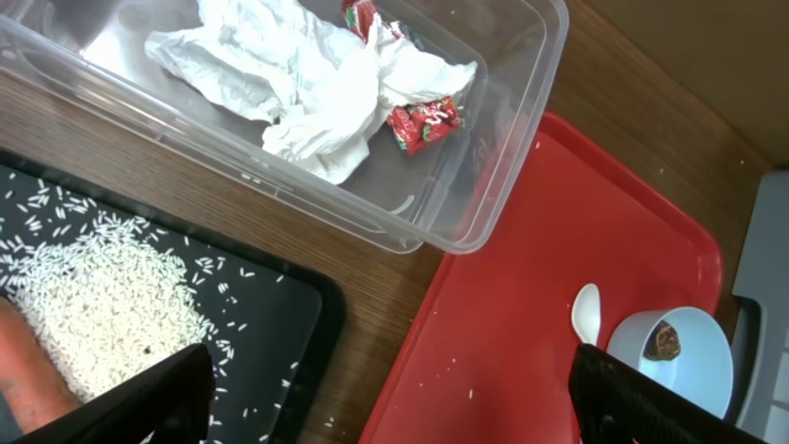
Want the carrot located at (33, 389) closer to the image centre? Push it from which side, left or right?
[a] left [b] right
[a]
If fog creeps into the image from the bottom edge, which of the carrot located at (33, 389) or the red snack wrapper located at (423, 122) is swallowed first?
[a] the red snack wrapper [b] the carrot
[b]
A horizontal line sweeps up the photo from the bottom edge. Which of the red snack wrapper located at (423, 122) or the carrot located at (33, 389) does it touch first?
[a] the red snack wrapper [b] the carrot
[b]
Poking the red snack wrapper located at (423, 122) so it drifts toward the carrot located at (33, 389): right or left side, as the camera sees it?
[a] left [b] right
[b]
